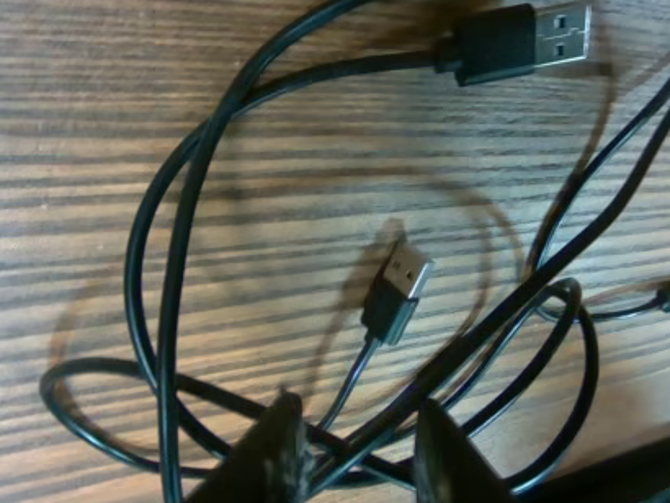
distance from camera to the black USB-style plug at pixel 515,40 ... 12 cm.
